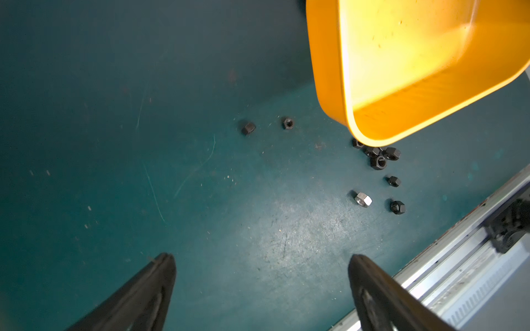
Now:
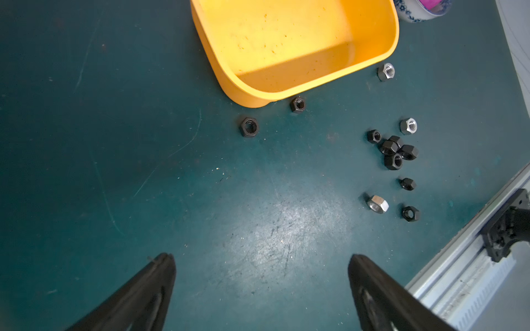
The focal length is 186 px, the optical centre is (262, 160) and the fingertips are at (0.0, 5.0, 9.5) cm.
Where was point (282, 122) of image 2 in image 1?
[276, 138]
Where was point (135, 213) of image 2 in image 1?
[174, 210]
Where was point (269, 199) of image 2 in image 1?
[268, 198]
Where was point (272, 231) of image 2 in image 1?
[272, 222]
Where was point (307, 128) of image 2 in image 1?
[297, 141]
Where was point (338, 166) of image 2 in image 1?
[326, 169]
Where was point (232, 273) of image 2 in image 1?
[242, 253]
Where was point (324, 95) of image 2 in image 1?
[310, 113]
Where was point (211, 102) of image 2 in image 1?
[222, 129]
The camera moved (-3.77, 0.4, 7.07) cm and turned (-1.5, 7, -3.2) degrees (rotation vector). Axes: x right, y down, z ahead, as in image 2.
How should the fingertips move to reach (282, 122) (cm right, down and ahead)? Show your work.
Same point in image 1: (276, 138)
Lens distortion: small
With the camera's turn undone = (276, 138) rotated by (1.5, -7, 3.2) degrees = (255, 133)
Shift in x = 255 - 282 = -27 px
Pixels from centre = 255 - 262 = -7 px
Depth = (focal length · move right - pixels from centre · move ahead) / shift = (186 · (-3.77) - (-7) · 7.07) / (-27) = (-701.22 - (-49.49)) / (-27) = -651.73 / (-27) = 24.1 cm
Right of the camera ≈ 2.6 cm
Down from the camera ≈ -4.6 cm
From the fingertips = (right, down, depth) - fingertips = (2.6, -4.6, 24.1) - (0.0, 5.0, 9.5) = (2.6, -9.6, 14.6) cm
Between the fingers? no
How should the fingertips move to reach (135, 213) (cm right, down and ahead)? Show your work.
Same point in image 1: (174, 210)
Lens distortion: small, but non-square pixels can throw off triangulation
Estimated depth ≈ 18.0 cm
Right of the camera ≈ -12.3 cm
Down from the camera ≈ 4.8 cm
From the fingertips = (right, down, depth) - fingertips = (-12.3, 4.8, 18.0) - (0.0, 5.0, 9.5) = (-12.3, -0.2, 8.5) cm
Between the fingers? no
